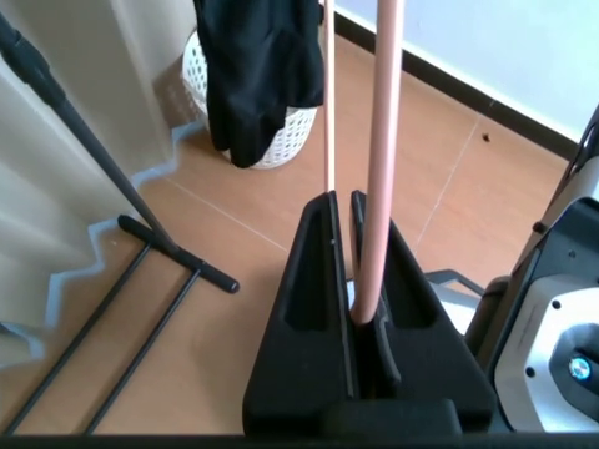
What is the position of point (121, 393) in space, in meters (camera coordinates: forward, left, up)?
(1.085, 0.469, -0.447)

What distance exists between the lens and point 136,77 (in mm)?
918

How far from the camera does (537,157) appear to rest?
1436 millimetres

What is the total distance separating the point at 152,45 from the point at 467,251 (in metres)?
1.077

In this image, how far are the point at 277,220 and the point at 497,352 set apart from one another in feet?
3.259

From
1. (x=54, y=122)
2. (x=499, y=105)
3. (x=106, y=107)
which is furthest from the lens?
(x=499, y=105)

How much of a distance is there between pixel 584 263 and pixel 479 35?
1.153 metres

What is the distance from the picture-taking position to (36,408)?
1.060m

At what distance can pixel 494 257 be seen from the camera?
1.294m

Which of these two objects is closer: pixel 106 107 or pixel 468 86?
pixel 106 107

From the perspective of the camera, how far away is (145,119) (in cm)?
105.5

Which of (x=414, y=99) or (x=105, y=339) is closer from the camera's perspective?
(x=105, y=339)

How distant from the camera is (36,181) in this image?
916mm

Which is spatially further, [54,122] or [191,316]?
[191,316]

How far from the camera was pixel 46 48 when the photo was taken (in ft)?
2.512

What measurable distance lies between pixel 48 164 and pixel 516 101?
1413 millimetres

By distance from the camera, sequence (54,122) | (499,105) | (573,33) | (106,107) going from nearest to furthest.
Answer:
(54,122)
(106,107)
(573,33)
(499,105)

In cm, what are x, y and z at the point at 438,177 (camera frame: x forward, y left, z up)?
(137.7, -47.5, 16.0)

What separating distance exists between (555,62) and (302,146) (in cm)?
82.3

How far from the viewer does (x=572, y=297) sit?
0.324 metres

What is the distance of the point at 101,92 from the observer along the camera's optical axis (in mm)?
920

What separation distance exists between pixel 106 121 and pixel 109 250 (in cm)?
39.8

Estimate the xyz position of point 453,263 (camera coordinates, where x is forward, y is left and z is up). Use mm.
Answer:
(1278, -490, -125)
